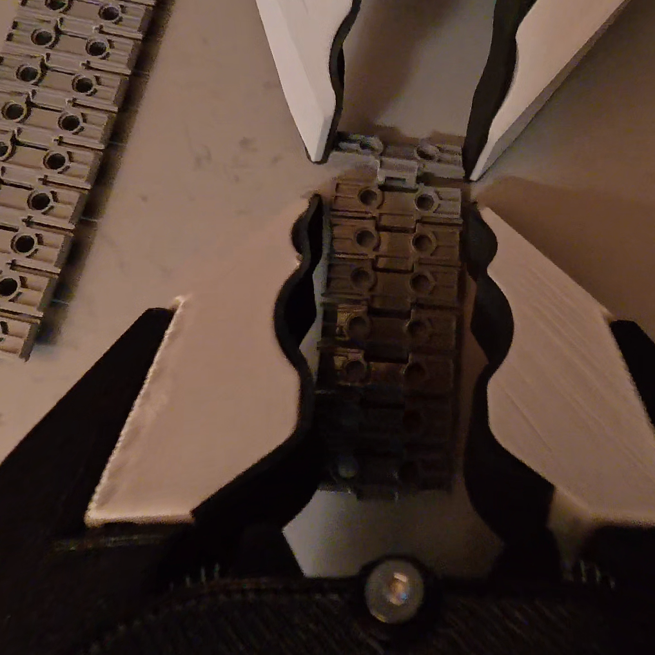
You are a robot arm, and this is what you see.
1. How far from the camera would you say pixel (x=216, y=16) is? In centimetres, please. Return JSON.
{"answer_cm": 16.1}
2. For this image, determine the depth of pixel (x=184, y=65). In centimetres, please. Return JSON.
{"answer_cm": 16.0}
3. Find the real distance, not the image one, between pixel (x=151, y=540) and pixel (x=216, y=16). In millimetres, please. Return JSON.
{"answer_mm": 156}
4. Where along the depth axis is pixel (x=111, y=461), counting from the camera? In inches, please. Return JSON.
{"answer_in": 3.0}
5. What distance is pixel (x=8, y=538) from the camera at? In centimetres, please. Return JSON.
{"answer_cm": 7.0}
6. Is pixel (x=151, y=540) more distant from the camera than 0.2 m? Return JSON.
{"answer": false}
